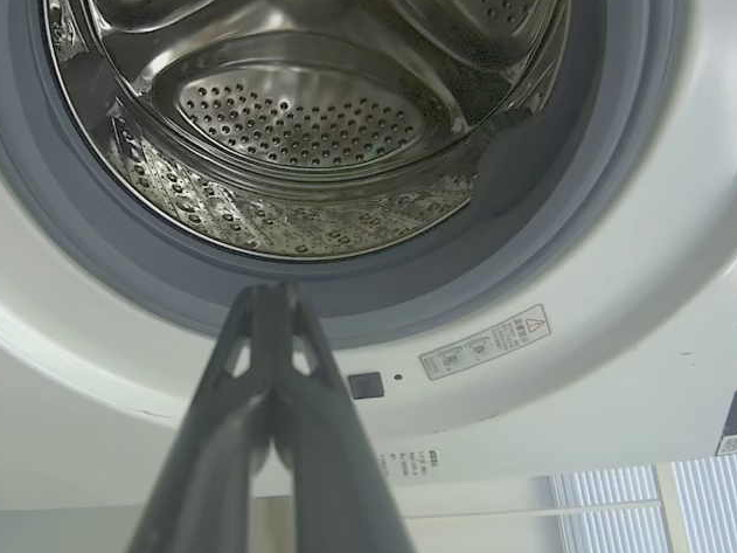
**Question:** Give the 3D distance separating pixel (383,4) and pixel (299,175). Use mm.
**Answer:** 233

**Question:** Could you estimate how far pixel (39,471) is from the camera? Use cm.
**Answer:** 43.3

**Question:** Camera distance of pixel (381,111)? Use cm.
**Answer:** 70.8

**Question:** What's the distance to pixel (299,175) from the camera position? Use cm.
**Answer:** 75.0

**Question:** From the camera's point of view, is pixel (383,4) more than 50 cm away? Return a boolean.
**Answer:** True

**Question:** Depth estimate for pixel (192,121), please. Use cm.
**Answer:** 69.4

